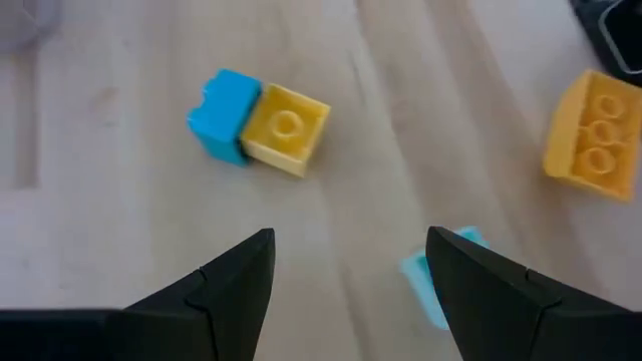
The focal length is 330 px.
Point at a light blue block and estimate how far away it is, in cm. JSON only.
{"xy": [217, 119], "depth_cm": 13.6}
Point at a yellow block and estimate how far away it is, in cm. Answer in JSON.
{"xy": [594, 136], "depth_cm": 15.6}
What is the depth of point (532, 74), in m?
0.19
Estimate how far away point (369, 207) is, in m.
0.16
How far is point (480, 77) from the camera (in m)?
0.19
